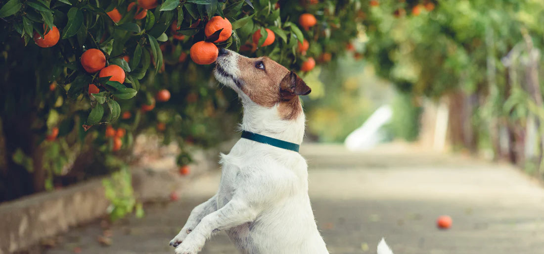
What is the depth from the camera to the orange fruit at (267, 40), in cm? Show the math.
Opposite edges: (252, 37), (275, 37)
True span across the line of sight ≈ 14.0 cm
Span in pixels = 275 − 252 = 23 px
Focal length ≈ 610 px
Depth = focal length × true span ÷ span in pixels = 610 × 14.0 ÷ 23 = 371.3 cm
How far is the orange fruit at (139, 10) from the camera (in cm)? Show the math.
Opposite edges: (128, 5), (145, 16)
True span across the line of sight ≈ 12.2 cm
Span in pixels = √((145 − 128)² + (16 − 5)²) = 20 px
Depth = focal length × true span ÷ span in pixels = 610 × 12.2 ÷ 20 = 372.1 cm
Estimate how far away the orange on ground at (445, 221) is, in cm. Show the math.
Opposite edges: (436, 222), (452, 222)
True span across the line of sight ≈ 20.4 cm
Span in pixels = 452 − 436 = 16 px
Depth = focal length × true span ÷ span in pixels = 610 × 20.4 ÷ 16 = 777.8 cm
